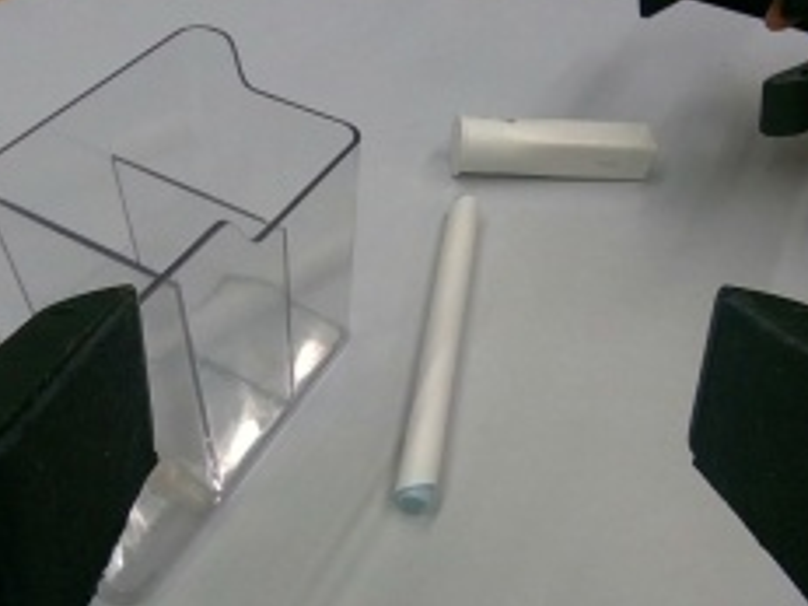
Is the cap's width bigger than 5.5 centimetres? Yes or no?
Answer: No
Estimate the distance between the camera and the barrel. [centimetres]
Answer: 26.8 centimetres
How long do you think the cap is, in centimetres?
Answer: 9.1 centimetres
